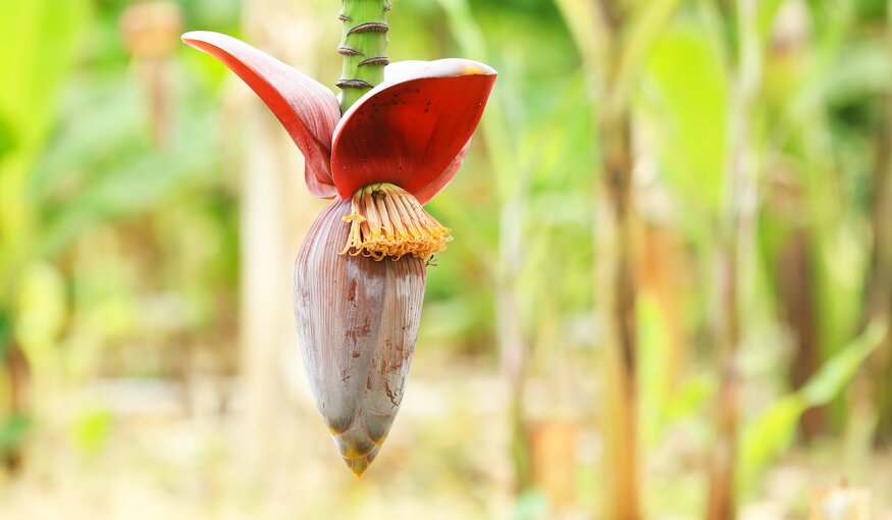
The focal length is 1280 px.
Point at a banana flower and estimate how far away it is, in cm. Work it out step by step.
Position in the image: (366, 221)
Endpoints: (357, 475), (384, 59)
Apparent size = sqrt((384 - 357)^2 + (475 - 59)^2) = 417 px
Physical size ≈ 29.0 cm
Distance from the camera = focal length * physical size / apparent size = 1280 * 29.0 / 417 = 89.0 cm
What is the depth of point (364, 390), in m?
0.89
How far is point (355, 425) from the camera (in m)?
0.89
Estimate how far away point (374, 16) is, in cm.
86.6
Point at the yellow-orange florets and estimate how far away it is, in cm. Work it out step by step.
Position in the image: (391, 225)
Endpoints: (347, 215), (451, 241)
Apparent size = sqrt((451 - 347)^2 + (241 - 215)^2) = 107 px
Physical size ≈ 7.5 cm
Distance from the camera = focal length * physical size / apparent size = 1280 * 7.5 / 107 = 89.7 cm
